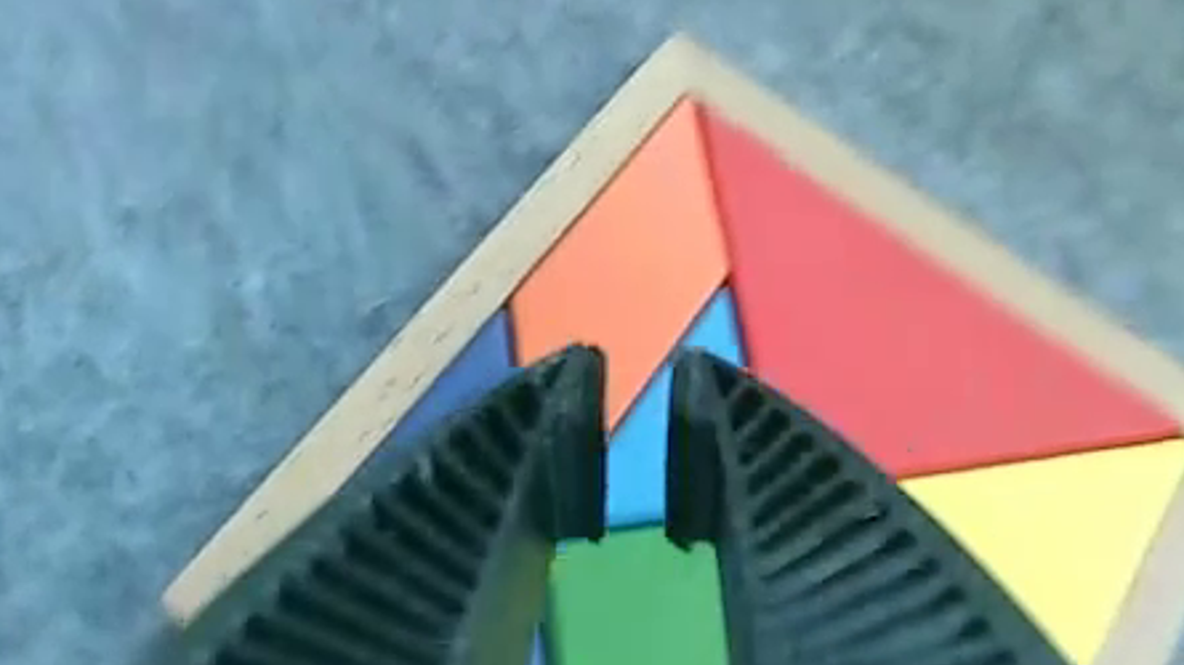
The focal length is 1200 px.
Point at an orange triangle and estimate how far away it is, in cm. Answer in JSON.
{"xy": [637, 267], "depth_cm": 19.4}
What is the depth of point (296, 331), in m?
0.19
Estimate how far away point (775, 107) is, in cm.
21.7
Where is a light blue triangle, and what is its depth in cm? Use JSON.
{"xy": [642, 434], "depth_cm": 18.2}
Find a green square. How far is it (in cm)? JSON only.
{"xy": [637, 605], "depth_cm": 17.0}
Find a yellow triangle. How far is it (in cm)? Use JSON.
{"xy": [1062, 528], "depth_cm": 18.3}
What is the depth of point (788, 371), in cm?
18.7
